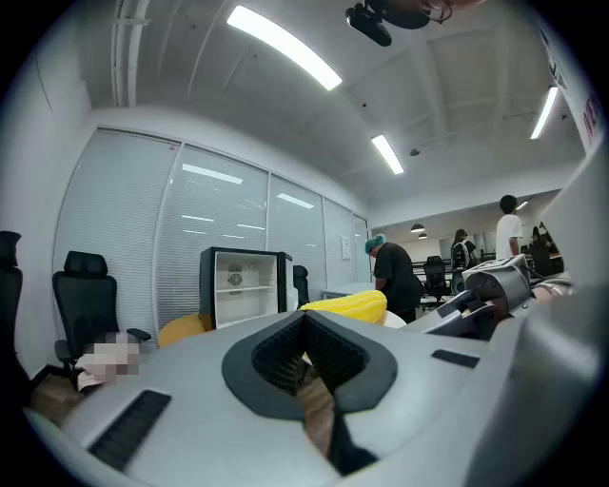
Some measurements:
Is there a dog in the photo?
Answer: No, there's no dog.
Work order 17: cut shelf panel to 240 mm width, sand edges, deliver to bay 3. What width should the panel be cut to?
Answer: 240 mm
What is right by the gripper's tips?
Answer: A yellow corn cob
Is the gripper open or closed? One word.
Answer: Open
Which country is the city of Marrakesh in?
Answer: Marrakesh is in Morocco.
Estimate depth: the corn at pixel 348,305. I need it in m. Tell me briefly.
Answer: The camera is 0.15 meters from the corn at pixel 348,305.
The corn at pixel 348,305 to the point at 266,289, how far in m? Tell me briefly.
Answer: Best guess: 0.84 meters.
